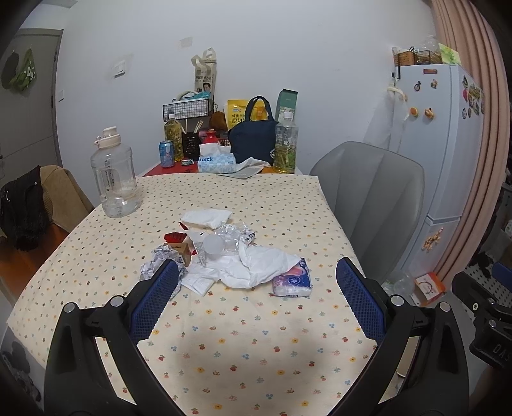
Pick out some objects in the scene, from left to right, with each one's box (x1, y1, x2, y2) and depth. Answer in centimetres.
1. large clear water jug: [91, 126, 141, 218]; 37.1 cm
2. blue drink can: [159, 140, 175, 168]; 74.6 cm
3. clear plastic bottle: [164, 113, 184, 162]; 80.8 cm
4. small brown box: [168, 242, 191, 267]; 29.8 cm
5. crumpled white tissue: [181, 209, 232, 229]; 40.2 cm
6. crumpled white tissue: [181, 256, 221, 296]; 26.9 cm
7. crumpled white tissue: [188, 242, 300, 289]; 27.3 cm
8. blue pink tissue pack: [198, 153, 236, 173]; 68.3 cm
9. navy blue tote bag: [228, 96, 277, 165]; 76.1 cm
10. crumpled white tissue: [235, 157, 270, 172]; 76.5 cm
11. clear plastic bottle: [273, 112, 298, 174]; 67.1 cm
12. blue pink tissue pack: [273, 258, 312, 297]; 26.5 cm
13. gray chair: [310, 141, 424, 283]; 61.2 cm

